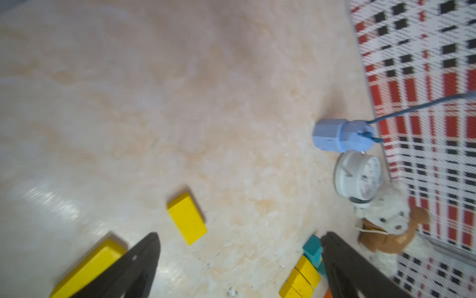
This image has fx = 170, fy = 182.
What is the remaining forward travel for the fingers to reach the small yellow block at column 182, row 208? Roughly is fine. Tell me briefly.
Close to 98 mm.
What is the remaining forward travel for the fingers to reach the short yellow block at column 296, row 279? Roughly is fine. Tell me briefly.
Close to 137 mm.
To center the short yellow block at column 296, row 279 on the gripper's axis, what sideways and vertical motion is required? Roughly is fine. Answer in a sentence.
I'd say 120 mm right and 308 mm down.
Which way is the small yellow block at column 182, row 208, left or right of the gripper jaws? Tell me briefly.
Left, judging by the image.
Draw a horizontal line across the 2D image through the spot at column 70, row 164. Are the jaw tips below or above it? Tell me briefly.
The jaw tips appear below the spot at column 70, row 164 in the 2D image.
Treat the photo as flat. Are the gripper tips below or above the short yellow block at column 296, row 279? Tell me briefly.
The gripper tips appear above the short yellow block at column 296, row 279 in the photo.
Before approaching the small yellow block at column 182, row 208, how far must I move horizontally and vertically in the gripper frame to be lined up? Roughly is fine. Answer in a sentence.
The gripper should go 75 mm left and 76 mm down.
